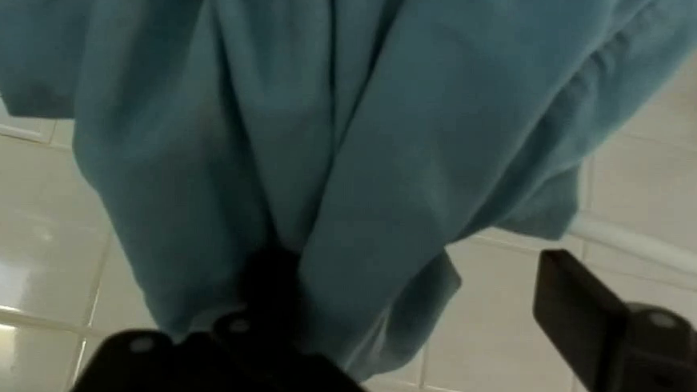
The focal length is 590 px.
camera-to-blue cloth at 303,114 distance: 0.125 metres.
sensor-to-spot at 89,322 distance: 0.359 metres.
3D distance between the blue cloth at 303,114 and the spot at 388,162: 0.021 metres.
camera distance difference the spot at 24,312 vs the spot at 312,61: 0.230 metres.
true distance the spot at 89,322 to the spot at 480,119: 0.320 metres.
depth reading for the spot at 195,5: 0.126 metres.
